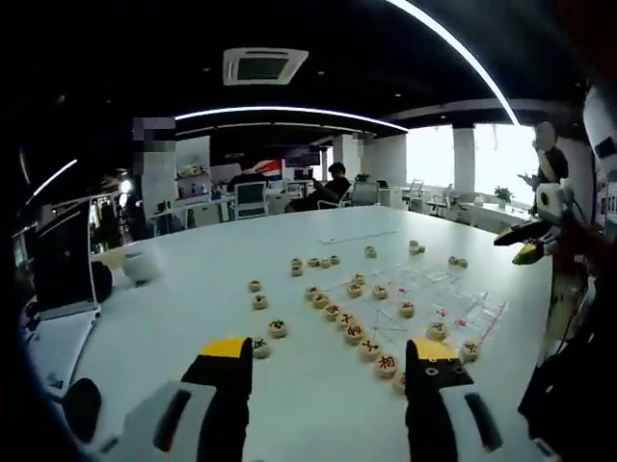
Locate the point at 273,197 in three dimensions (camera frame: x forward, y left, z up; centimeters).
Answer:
(292.3, 75.2, 77.4)

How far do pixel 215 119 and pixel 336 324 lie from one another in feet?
16.985

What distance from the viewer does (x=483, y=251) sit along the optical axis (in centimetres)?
48.7

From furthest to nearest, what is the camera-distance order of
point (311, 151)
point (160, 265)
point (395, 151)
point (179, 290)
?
point (395, 151) → point (311, 151) → point (160, 265) → point (179, 290)

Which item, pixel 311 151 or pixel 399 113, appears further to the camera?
pixel 399 113

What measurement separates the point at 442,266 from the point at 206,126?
17.746 feet

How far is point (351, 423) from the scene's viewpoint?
0.418ft

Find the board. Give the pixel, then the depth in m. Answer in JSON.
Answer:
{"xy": [435, 289], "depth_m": 0.329}

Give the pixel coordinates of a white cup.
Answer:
[141,265]

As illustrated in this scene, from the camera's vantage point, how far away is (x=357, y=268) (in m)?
0.430

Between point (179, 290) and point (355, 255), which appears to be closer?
point (179, 290)

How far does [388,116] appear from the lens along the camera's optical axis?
162.42 inches

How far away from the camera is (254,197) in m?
2.584

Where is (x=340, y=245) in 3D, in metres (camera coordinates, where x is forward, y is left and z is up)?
(0.571, -0.049, 0.009)

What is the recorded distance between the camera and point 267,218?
1022 millimetres

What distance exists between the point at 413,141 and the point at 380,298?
19.336 ft

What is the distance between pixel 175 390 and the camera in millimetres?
45

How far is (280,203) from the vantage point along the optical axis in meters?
2.995

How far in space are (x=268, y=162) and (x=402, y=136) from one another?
4.009 m

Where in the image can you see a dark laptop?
[60,262]
